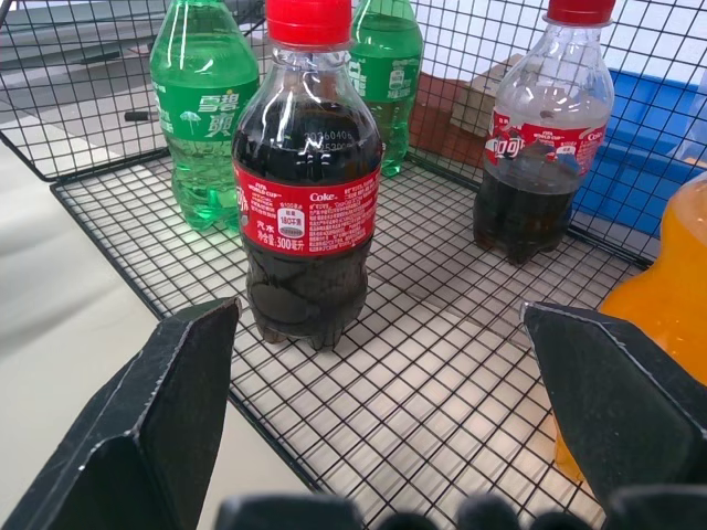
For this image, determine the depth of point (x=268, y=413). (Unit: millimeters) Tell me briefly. The distance between the lens and point (x=268, y=413) is 212 mm.
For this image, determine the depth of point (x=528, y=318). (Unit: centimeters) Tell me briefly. The camera is separated from point (x=528, y=318) by 10.2 cm.
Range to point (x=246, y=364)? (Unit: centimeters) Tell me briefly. Looking through the camera, point (x=246, y=364) is about 23.4 cm away.
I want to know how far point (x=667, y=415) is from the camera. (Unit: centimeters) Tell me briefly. The camera sees point (x=667, y=415) at a depth of 6.1 cm.
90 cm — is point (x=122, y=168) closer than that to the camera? yes
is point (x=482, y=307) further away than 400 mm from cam no
